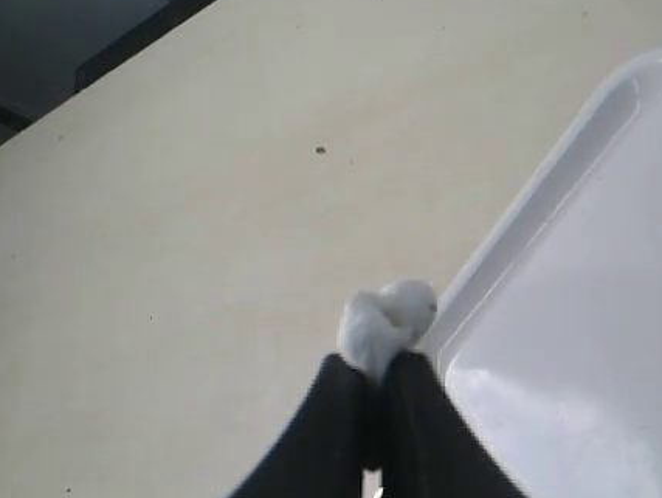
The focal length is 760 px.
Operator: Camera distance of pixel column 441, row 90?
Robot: approx. 40.0 cm
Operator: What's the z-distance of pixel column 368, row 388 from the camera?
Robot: approx. 10.6 cm
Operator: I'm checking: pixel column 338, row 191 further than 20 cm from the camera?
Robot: yes
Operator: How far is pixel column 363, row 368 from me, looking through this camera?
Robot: approx. 11.0 cm
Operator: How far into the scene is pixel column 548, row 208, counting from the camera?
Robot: approx. 32.4 cm
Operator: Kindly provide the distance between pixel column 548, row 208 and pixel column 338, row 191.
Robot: approx. 14.6 cm
